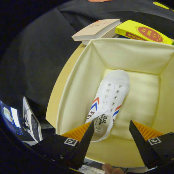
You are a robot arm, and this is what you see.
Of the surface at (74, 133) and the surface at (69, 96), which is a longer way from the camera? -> the surface at (69, 96)
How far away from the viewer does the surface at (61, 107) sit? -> 125 millimetres
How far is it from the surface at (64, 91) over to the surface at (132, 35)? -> 312 millimetres
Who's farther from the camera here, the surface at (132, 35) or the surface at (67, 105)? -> the surface at (132, 35)
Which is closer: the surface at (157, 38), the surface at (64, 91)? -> the surface at (64, 91)
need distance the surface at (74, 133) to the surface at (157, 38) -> 440 millimetres
